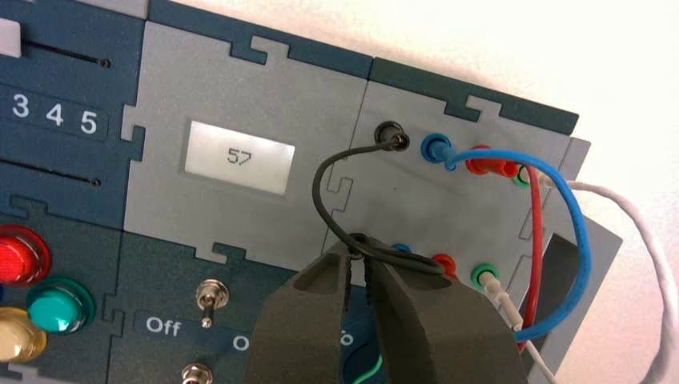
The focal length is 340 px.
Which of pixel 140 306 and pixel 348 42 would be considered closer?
pixel 348 42

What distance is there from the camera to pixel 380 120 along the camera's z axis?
15.6 centimetres

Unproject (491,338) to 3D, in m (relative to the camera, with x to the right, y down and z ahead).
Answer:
(0.032, 0.031, 0.071)

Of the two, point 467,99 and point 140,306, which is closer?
point 467,99

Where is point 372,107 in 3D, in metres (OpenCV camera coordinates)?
(0.016, -0.038, 0.154)

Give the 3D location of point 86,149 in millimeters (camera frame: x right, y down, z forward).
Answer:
(-118, -19, 159)

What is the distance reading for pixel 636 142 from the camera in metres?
0.16

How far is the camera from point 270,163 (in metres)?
0.16

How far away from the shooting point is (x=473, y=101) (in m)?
0.15

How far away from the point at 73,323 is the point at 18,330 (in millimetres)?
31

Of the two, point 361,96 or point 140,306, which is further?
point 140,306

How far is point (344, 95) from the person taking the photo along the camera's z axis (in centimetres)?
15.3

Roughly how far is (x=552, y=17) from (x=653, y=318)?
6.87 inches

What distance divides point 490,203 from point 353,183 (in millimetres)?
68

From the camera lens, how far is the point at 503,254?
0.17 metres

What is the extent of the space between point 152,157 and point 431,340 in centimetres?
14.7

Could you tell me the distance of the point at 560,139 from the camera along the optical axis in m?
0.16

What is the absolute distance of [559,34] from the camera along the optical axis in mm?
153

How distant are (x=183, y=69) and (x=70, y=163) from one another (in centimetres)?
7.2

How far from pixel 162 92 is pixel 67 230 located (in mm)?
87

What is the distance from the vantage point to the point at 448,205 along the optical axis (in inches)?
6.56
